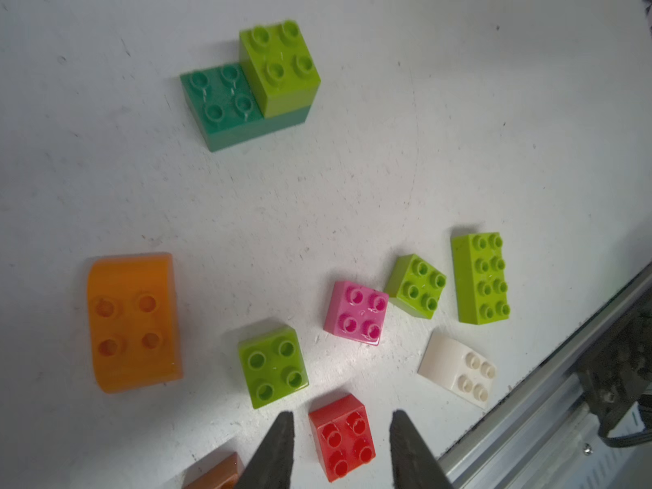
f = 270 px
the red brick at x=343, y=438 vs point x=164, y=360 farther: red brick at x=343, y=438
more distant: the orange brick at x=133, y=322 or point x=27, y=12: point x=27, y=12
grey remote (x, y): not visible
